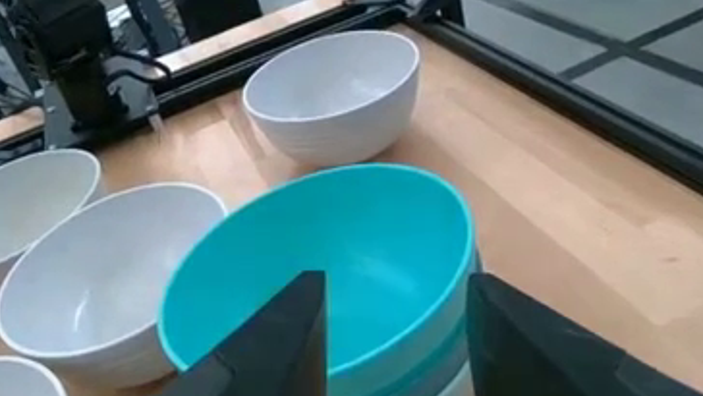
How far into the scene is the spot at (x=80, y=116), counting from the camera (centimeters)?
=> around 67.0 centimeters
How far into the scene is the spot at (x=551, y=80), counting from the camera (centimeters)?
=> around 55.9 centimeters
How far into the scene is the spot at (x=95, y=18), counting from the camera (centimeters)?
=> around 62.7 centimeters
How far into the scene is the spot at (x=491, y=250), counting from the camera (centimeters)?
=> around 42.5 centimeters
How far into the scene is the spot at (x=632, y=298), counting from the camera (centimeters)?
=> around 36.4 centimeters
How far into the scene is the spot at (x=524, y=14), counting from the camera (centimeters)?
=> around 292.0 centimeters
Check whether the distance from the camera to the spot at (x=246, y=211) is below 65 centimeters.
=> yes
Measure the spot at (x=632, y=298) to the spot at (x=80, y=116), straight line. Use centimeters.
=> around 57.2 centimeters
